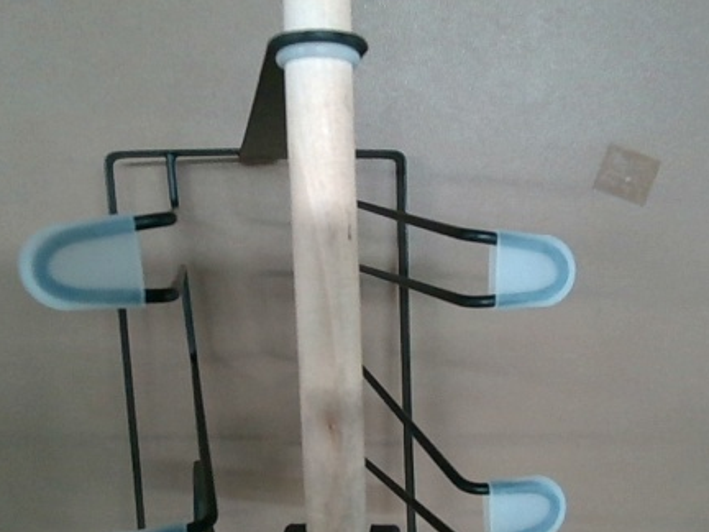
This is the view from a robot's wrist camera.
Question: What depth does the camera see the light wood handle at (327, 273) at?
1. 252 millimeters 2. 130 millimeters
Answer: 2

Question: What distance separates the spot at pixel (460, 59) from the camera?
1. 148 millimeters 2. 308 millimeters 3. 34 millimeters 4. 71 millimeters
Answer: 2

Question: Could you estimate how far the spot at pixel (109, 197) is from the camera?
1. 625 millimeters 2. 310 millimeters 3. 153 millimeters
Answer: 2

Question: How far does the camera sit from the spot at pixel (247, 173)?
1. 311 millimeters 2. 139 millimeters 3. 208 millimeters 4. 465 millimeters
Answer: 1

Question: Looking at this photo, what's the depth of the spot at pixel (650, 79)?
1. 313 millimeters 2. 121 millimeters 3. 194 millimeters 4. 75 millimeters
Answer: 1

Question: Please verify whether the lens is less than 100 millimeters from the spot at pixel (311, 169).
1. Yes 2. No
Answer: 2

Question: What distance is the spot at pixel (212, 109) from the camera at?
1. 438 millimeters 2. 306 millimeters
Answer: 2

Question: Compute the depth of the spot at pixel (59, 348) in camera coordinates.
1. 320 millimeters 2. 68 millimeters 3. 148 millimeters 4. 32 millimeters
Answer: 1

